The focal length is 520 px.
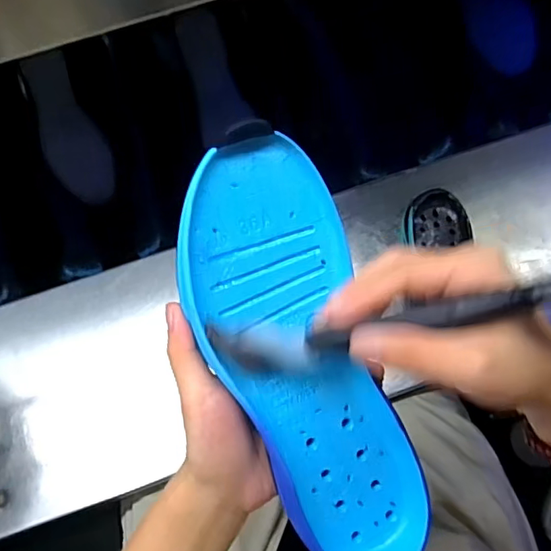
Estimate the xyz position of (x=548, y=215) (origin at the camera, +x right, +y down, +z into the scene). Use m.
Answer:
(0.316, -0.069, 0.592)

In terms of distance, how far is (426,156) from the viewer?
2.234 feet

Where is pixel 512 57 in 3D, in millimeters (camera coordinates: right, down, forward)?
(310, -284, 677)

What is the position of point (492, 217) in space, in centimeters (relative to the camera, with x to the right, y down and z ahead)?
(25.0, -6.7, 59.3)

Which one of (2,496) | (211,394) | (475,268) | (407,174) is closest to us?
(475,268)

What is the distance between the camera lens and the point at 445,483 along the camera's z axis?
0.474 metres

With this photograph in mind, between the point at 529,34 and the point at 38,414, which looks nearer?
the point at 38,414

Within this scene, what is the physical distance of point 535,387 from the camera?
0.724 feet

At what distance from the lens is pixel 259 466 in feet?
0.947

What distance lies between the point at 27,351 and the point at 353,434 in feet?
1.353

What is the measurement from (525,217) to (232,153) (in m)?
0.450

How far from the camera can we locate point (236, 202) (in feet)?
0.891

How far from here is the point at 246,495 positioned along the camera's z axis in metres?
0.285

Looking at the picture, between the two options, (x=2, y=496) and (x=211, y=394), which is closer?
(x=211, y=394)

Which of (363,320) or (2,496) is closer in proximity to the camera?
(363,320)

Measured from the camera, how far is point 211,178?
263 mm

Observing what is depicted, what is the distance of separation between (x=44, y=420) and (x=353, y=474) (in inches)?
15.39

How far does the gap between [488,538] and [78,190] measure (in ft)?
1.975

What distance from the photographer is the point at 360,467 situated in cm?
29.5

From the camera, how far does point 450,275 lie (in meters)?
0.225

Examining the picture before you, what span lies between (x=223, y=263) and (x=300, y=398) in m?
0.086

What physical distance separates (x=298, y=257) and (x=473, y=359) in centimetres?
11.1

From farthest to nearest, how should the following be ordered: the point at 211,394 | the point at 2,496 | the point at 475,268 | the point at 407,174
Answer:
the point at 407,174, the point at 2,496, the point at 211,394, the point at 475,268
